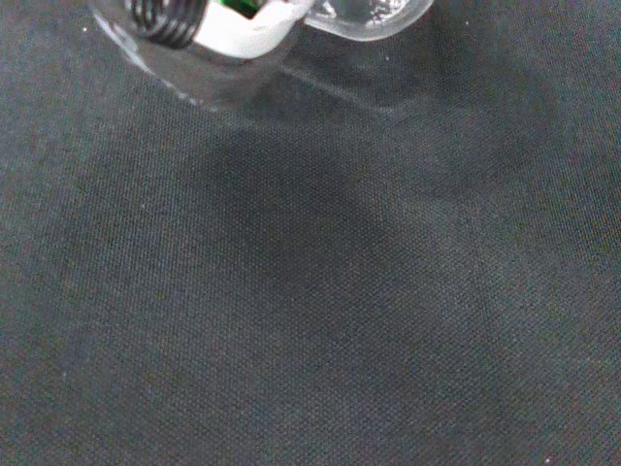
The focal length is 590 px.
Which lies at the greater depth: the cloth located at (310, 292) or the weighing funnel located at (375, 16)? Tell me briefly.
The weighing funnel is farther.
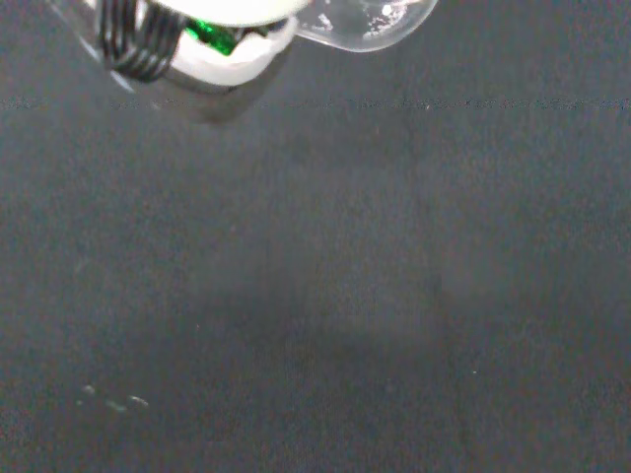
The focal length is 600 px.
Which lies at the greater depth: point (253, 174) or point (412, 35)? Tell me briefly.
Point (412, 35) is farther.
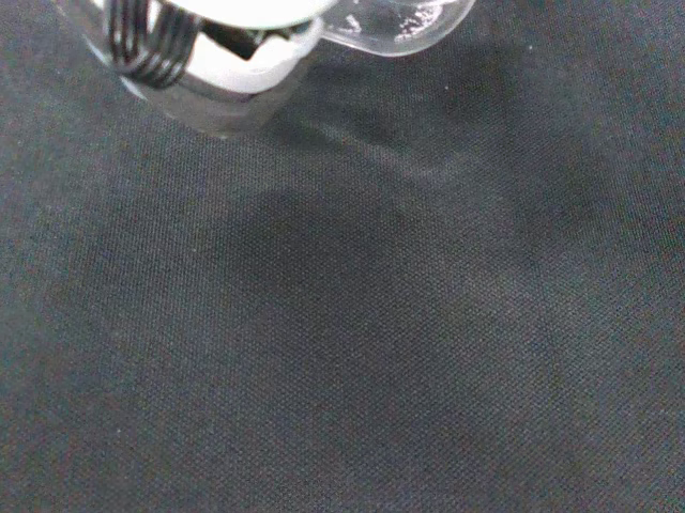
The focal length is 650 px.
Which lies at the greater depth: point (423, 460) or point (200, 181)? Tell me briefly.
Point (200, 181) is farther.
